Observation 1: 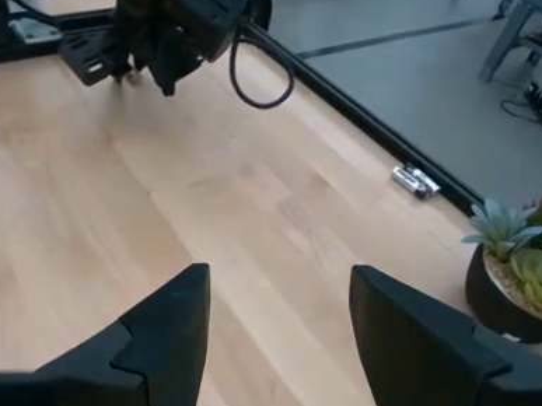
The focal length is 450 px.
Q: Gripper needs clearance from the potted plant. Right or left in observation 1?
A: left
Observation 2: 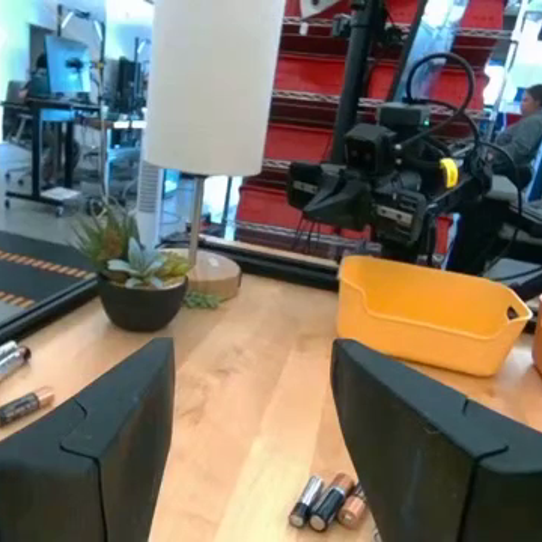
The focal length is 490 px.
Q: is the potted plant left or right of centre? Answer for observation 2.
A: left
